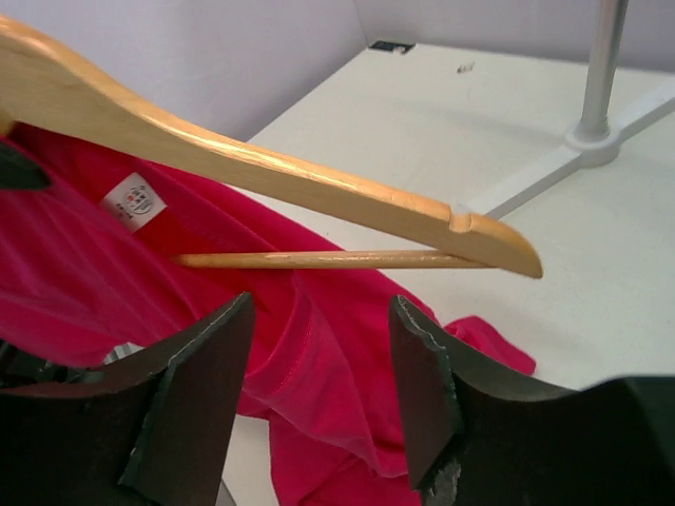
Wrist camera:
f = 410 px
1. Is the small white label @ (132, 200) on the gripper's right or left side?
Left.
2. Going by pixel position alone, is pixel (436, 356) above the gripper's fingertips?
No.
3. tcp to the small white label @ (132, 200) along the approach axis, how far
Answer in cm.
7.7 centimeters.
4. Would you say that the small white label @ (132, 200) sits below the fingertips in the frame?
No.
